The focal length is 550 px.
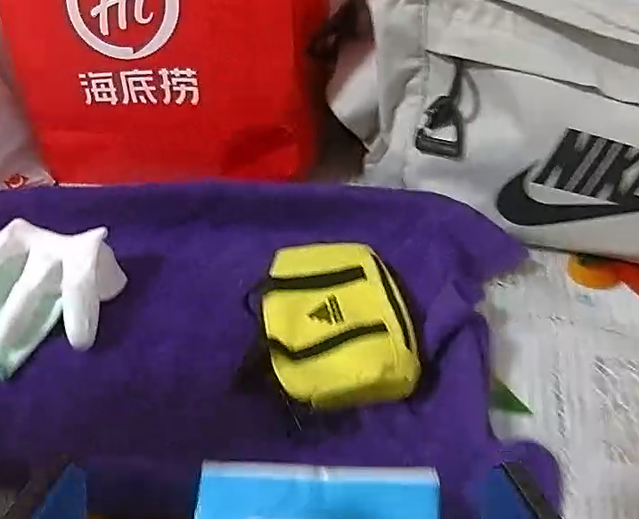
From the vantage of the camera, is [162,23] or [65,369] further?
[162,23]

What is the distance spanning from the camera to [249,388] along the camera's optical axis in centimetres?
27.6

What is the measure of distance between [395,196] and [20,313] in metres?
0.242

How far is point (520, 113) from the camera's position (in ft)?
1.038

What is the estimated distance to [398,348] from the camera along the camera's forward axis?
255 millimetres

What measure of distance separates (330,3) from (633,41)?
0.735 feet

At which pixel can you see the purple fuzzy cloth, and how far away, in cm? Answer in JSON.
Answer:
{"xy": [175, 326], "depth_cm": 30.8}

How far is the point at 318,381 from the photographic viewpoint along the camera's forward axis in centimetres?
24.8

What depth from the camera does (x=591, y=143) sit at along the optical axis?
312 mm

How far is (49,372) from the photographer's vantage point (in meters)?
0.279

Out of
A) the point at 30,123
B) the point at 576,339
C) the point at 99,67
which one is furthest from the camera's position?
the point at 30,123

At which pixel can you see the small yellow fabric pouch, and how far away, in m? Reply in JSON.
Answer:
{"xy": [334, 349], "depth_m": 0.261}

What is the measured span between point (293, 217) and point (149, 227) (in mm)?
100

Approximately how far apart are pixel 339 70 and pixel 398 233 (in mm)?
130

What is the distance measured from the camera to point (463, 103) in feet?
1.081

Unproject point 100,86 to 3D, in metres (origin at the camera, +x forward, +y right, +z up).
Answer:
(0.363, -0.156, 0.129)

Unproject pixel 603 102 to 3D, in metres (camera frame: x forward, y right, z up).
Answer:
(0.303, 0.179, 0.102)

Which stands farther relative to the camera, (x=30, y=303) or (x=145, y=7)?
(x=145, y=7)

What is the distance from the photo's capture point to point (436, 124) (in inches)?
13.43
